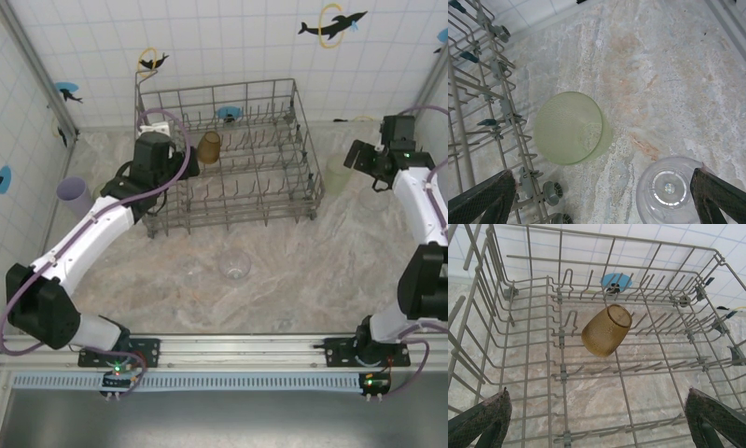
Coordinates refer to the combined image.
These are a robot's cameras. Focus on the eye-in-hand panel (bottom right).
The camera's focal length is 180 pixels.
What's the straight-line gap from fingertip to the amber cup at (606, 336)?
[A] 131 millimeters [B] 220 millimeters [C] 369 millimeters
[B]
